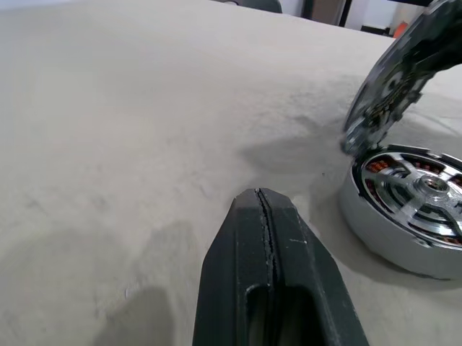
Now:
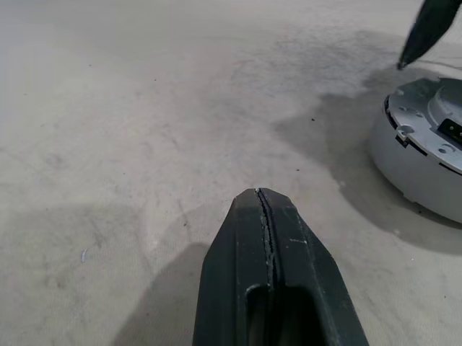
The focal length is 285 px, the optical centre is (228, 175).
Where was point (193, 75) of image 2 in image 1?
[217, 125]
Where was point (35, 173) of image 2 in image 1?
[82, 213]
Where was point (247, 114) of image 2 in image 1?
[265, 165]
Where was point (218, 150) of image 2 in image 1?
hidden
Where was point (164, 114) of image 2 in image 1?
[192, 163]
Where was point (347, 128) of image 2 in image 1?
hidden
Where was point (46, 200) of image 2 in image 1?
[93, 239]
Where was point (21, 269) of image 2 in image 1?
[75, 301]
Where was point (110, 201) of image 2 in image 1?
[147, 242]
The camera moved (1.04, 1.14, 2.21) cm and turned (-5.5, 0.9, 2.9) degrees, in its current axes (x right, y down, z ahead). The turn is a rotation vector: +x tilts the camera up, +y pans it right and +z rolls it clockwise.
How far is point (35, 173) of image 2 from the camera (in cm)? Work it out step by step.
Match in image 1: (82, 213)
Lens distortion: small
With the camera's turn undone = (82, 213) rotated by (5.5, -0.9, -2.9) degrees = (79, 193)
Disparity in x = 79 - 35 = 44 px
Pixels from centre = 79 - 228 = -149 px
Depth = (focal length × move right - pixels from centre × move ahead) / disparity = (285 × 1.04 - (-149) × 2.21) / 44 = (296.4 - (-329.29)) / 44 = 625.69 / 44 = 14.2 cm
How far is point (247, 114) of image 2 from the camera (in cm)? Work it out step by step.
Match in image 1: (265, 165)
Lens distortion: small
With the camera's turn undone = (265, 165) rotated by (5.5, -0.9, -2.9) degrees = (259, 136)
Disparity in y = 136 - 114 = 22 px
Pixels from centre = 136 - 175 = -39 px
Depth = (focal length × move down - pixels from centre × move ahead) / disparity = (285 × 1.14 - (-39) × 2.21) / 22 = (324.9 - (-86.19)) / 22 = 411.09 / 22 = 18.7 cm
